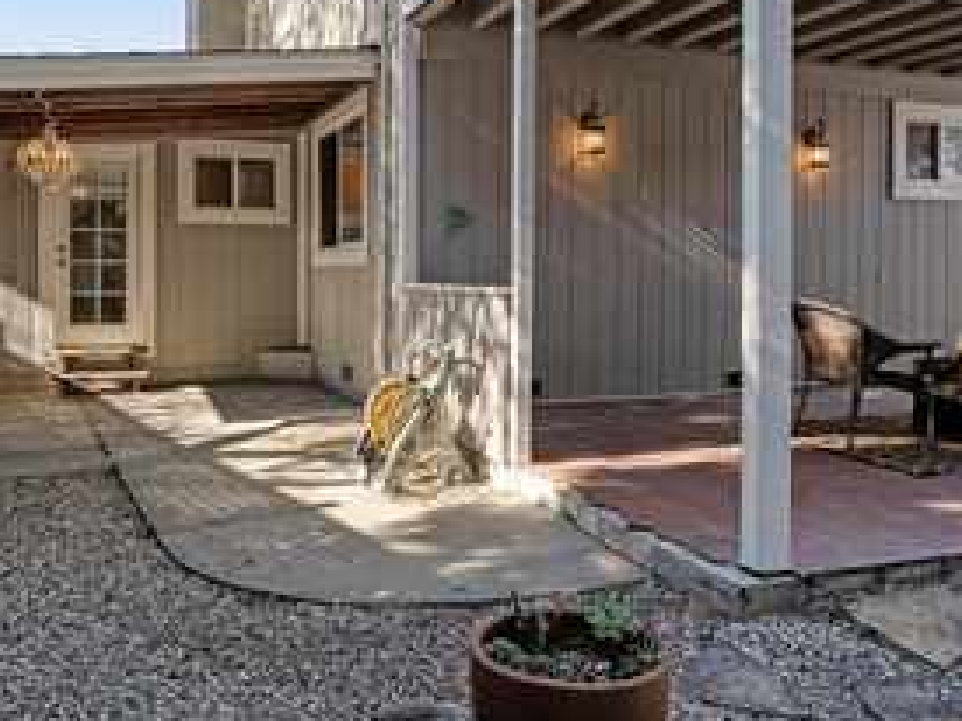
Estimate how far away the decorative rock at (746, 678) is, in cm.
285.2
